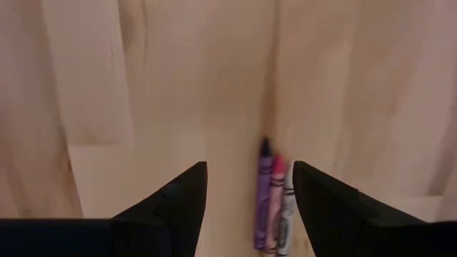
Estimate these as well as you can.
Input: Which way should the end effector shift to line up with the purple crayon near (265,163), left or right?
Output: right
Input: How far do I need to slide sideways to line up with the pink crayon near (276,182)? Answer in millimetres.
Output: 22 millimeters right
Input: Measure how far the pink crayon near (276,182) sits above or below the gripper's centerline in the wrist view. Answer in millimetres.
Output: 37 millimeters down
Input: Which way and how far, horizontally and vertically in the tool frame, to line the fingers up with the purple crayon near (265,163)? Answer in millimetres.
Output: 14 millimeters right; 22 millimeters down
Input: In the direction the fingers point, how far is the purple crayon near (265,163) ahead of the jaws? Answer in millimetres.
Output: 46 millimeters
